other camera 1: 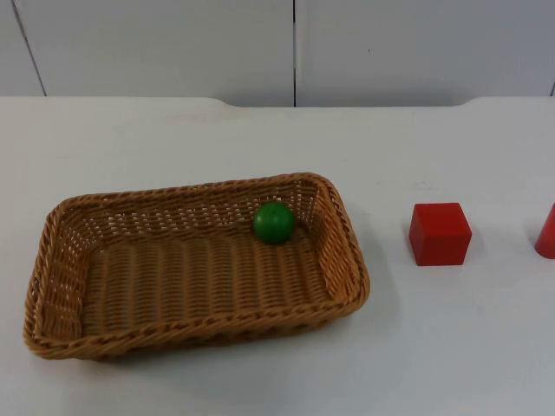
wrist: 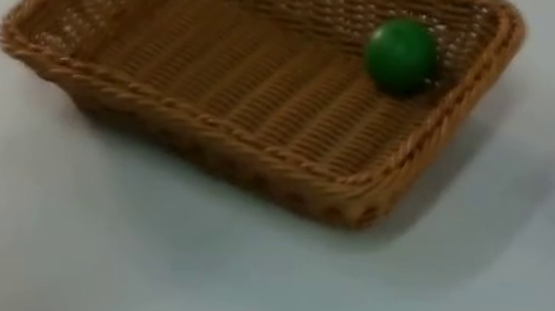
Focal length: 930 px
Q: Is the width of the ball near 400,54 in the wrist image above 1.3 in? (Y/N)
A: Y
